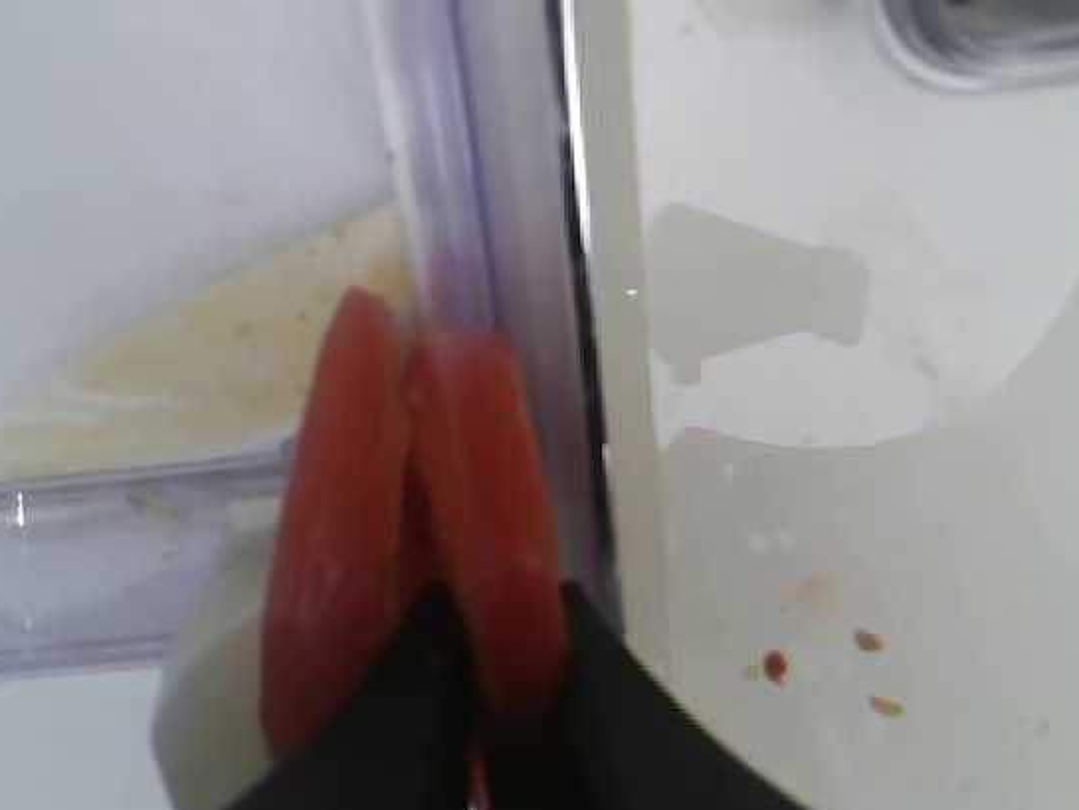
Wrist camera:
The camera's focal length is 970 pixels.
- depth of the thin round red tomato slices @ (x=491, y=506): 94 mm.
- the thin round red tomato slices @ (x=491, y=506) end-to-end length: 41 mm.
